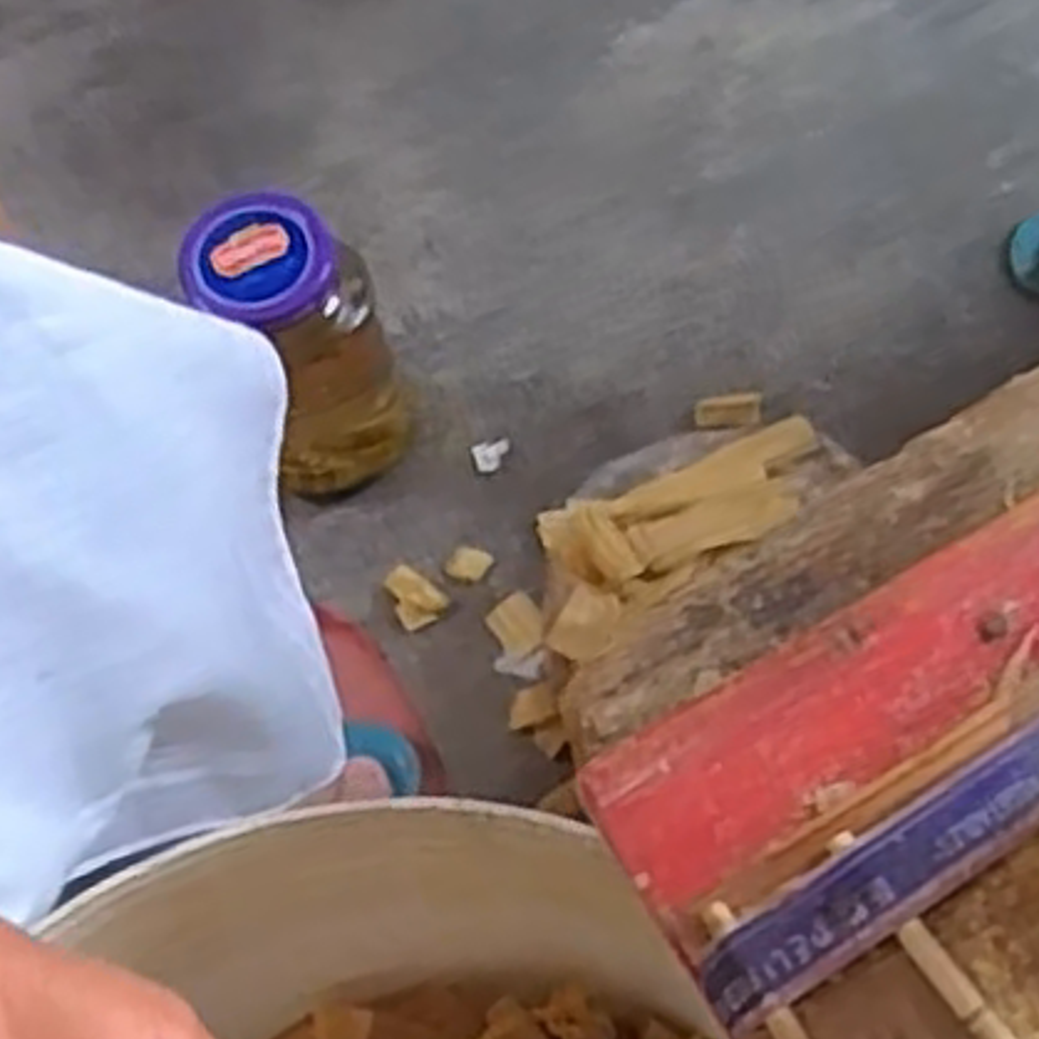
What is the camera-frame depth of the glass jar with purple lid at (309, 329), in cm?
80.0
